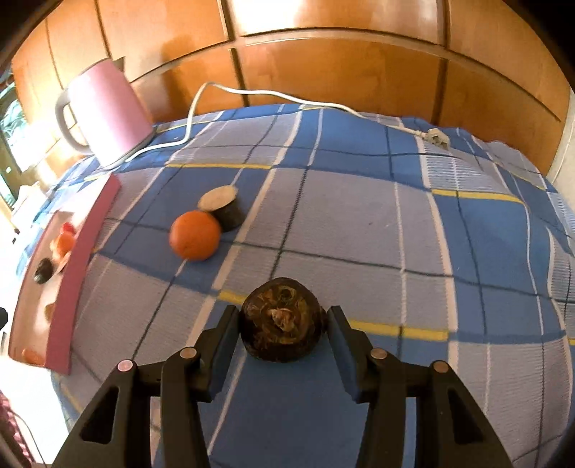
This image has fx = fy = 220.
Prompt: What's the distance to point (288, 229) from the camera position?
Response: 18.5 cm

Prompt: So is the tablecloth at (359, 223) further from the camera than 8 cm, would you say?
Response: yes

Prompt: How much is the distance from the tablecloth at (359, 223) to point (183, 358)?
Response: 16.4 cm

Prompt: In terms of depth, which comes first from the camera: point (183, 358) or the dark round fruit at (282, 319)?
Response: point (183, 358)

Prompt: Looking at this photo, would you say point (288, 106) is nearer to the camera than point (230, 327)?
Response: no

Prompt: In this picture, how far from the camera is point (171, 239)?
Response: 15.3 cm

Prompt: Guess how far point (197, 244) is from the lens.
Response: 15.5 cm

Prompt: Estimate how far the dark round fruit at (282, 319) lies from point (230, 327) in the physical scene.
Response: 2.7 cm

